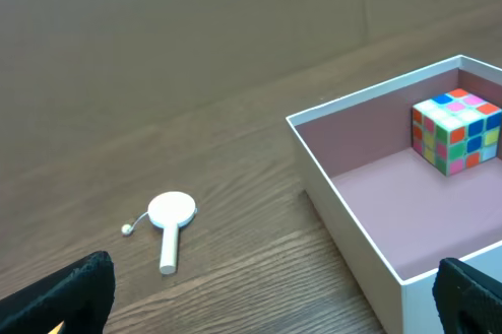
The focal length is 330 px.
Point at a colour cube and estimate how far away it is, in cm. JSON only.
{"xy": [456, 120], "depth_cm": 30.1}
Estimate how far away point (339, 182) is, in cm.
34.9
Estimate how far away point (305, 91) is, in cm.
54.0
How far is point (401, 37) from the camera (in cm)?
62.4
